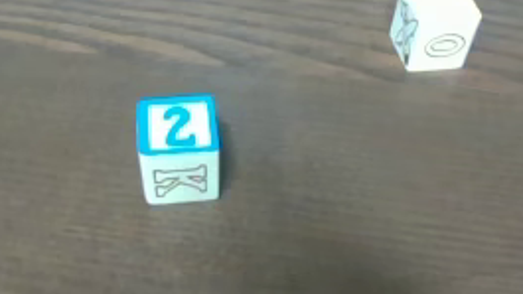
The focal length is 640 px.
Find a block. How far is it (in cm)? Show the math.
Position in the image: (178, 135)
Endpoints: (174, 98), (184, 202)
Apparent span = √((184 − 174)² + (202 − 98)²) = 104 px
Physical span ≈ 4.1 cm
Distance = focal length × physical span ÷ apparent span = 640 × 4.1 ÷ 104 = 25.2 cm
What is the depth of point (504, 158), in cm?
27.9
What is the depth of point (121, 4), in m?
0.334
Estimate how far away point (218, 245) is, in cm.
24.6
